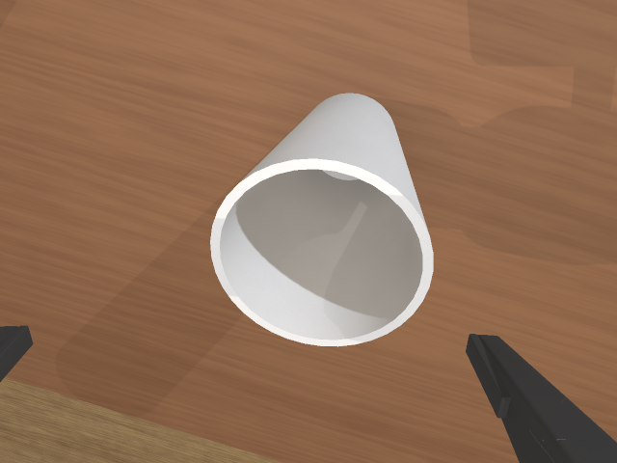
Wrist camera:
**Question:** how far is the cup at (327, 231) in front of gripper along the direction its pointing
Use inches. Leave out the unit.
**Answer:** 4.0

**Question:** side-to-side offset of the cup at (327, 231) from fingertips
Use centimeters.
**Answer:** right 2.1

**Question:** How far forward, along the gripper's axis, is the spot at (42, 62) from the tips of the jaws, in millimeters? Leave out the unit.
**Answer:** 171

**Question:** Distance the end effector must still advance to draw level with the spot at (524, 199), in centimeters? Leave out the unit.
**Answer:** 13.7

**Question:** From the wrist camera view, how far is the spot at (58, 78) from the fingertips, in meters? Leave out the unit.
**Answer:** 0.213

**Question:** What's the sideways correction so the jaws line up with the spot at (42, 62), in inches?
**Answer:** left 5.0

